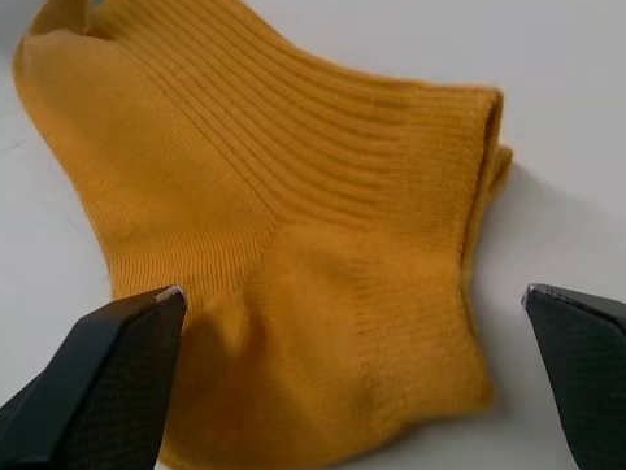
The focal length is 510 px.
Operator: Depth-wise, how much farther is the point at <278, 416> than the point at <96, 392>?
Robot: 1.3 inches.
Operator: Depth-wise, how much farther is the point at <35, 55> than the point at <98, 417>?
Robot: 4.7 inches.
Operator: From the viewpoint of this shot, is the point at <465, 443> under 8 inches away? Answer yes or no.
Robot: Yes.
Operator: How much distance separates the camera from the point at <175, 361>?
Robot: 4.0 inches.
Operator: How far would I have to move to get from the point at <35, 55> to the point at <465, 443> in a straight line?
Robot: 7.3 inches.
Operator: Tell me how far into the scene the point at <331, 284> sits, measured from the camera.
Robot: 4.1 inches.
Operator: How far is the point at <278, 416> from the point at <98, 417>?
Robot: 1.6 inches.
